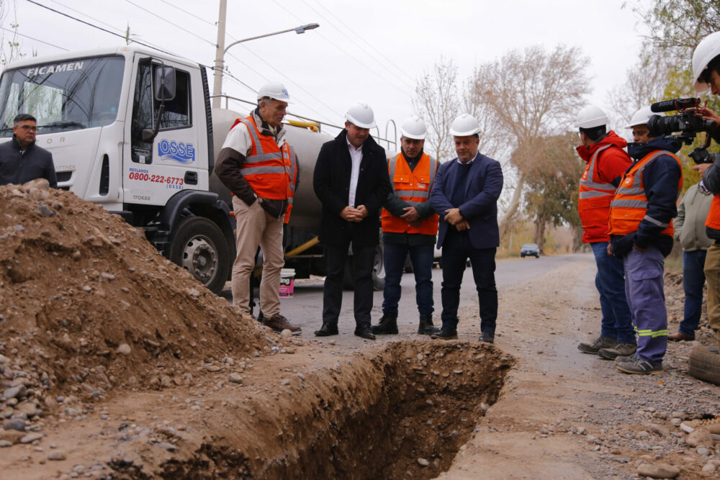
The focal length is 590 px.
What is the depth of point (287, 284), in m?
6.418
